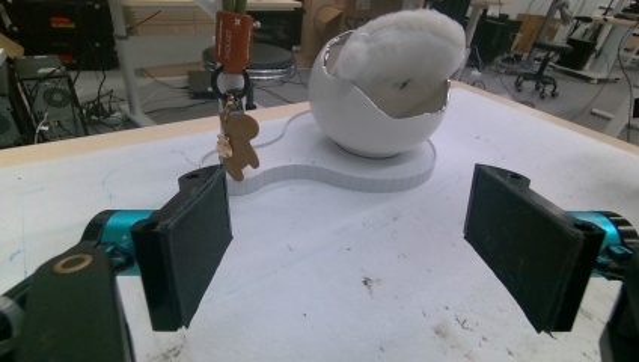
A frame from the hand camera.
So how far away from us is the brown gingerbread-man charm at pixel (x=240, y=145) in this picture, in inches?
I'd say 10.1 inches.

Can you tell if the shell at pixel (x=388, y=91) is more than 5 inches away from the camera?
yes

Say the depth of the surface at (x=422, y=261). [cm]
About 23.7 centimetres.

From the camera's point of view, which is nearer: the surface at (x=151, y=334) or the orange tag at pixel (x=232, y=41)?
It's the surface at (x=151, y=334).

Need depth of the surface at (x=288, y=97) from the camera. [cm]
Roughly 235.7 centimetres from the viewpoint.

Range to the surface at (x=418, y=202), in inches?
Maybe 11.8 inches.

